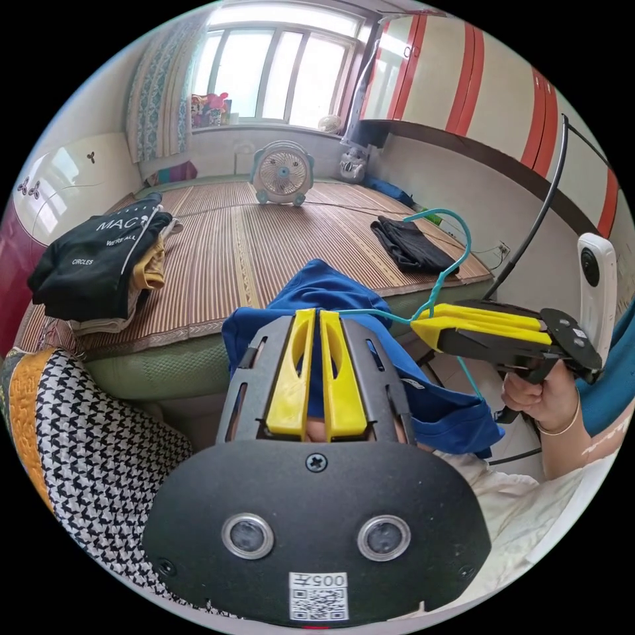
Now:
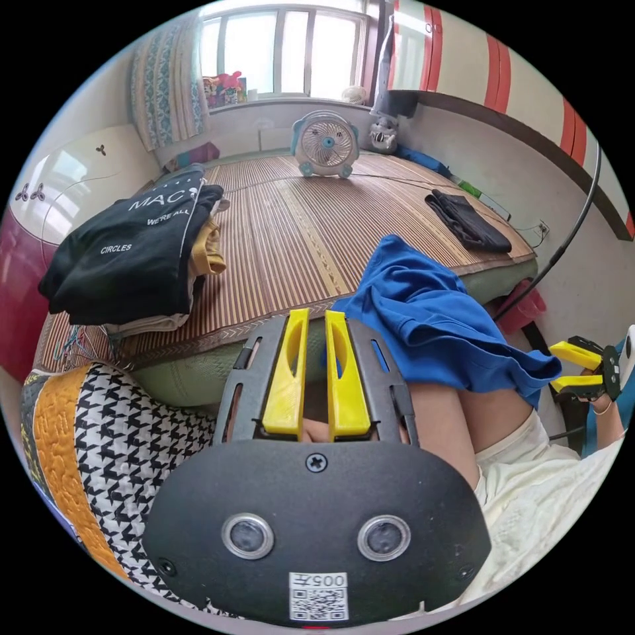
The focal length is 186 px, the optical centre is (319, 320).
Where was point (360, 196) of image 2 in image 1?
[304, 224]
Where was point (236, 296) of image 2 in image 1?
[168, 308]
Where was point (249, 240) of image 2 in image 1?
[190, 261]
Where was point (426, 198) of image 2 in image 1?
[372, 225]
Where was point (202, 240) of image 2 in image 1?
[145, 261]
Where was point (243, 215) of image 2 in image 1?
[193, 238]
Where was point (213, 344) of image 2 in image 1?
[143, 347]
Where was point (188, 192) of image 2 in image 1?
[140, 220]
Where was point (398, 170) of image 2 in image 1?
[357, 199]
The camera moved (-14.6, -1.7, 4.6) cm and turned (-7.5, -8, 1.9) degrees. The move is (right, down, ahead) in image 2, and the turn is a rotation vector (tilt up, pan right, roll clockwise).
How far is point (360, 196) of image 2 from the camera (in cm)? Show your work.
In image 1: (304, 224)
Lens distortion: too large to triangulate
Depth by eye: about 64.8 cm
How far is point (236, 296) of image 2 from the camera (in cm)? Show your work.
In image 1: (168, 308)
Lens distortion: too large to triangulate
Depth by eye: about 36.5 cm
